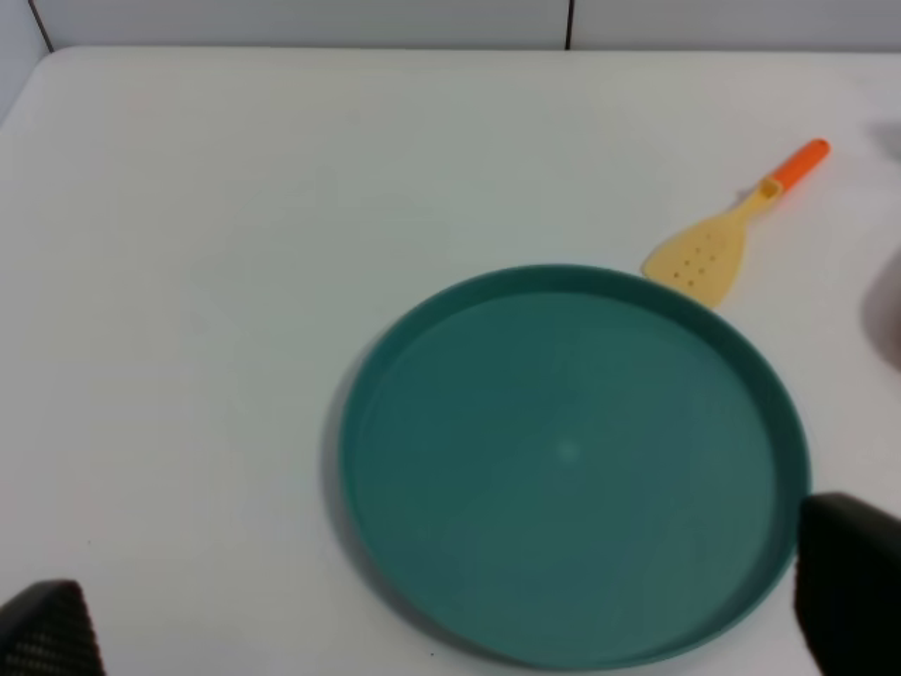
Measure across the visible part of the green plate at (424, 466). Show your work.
Actual size ≈ 22.5 cm
Opposite edges: (339, 467), (808, 467)
Size in pixels = 808 − 339 = 469 px
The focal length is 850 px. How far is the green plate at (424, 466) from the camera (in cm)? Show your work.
Depth = focal length × actual size / size in pixels = 850 × 22.5 / 469 = 40.8 cm
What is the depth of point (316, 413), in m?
0.446
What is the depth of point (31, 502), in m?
0.413
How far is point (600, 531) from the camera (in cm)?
39.8
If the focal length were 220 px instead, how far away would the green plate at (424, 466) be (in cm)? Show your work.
Depth = focal length × actual size / size in pixels = 220 × 22.5 / 469 = 10.6 cm
